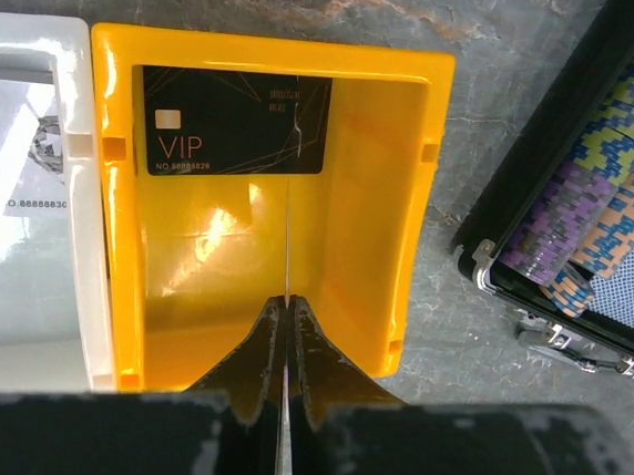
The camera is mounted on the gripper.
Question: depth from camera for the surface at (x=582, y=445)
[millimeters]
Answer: 32 mm

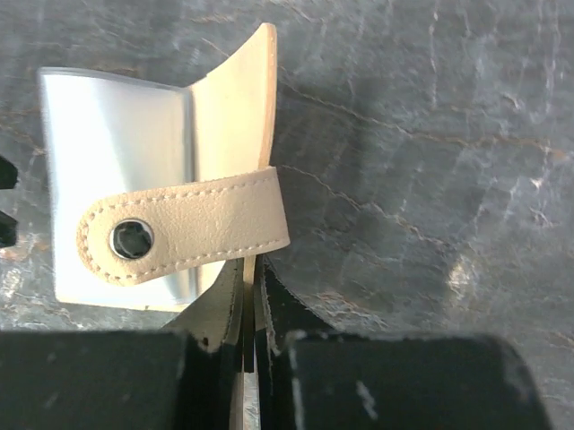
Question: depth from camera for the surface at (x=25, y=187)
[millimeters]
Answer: 210 mm

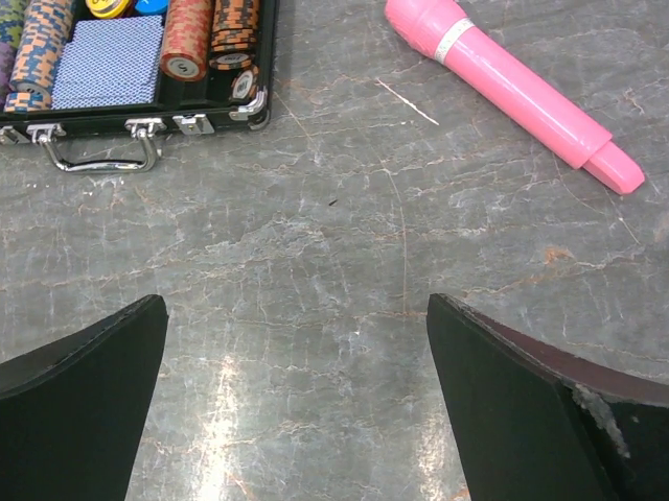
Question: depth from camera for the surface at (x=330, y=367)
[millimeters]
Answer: 327 mm

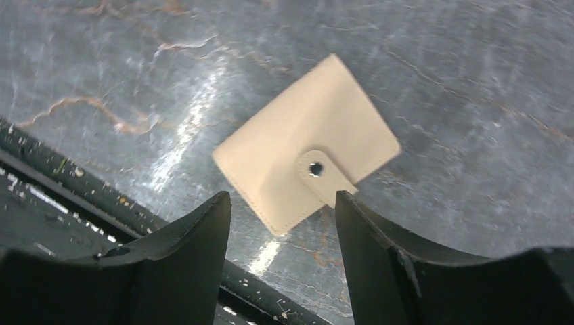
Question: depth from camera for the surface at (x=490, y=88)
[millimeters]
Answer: 197 mm

